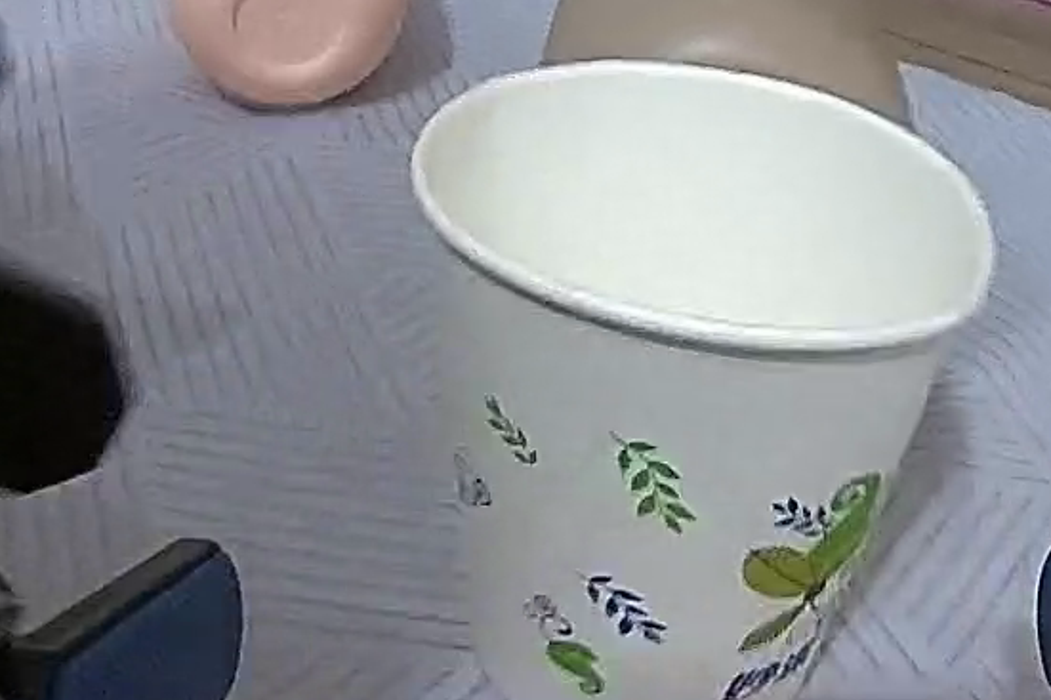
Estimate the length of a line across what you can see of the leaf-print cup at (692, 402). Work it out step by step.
True size ≈ 6.2 cm
Endpoints: (446, 430), (935, 375)
Apparent size = √((935 - 446)² + (430 - 375)²) = 492 px
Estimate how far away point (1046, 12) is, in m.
0.744
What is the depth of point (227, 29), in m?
0.337
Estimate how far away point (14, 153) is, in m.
0.326
